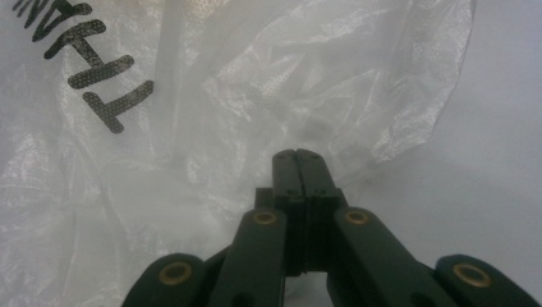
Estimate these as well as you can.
### What's the z-distance of pixel (486, 41) from the camera in cm? Number only.
15.2

### Tell me how far into the scene pixel (505, 44) sits, measured from the camera. Use cm. Number only.
15.0

### Which is farther from the spot the photo was taken from, pixel (506, 28) or pixel (422, 236)?
pixel (506, 28)

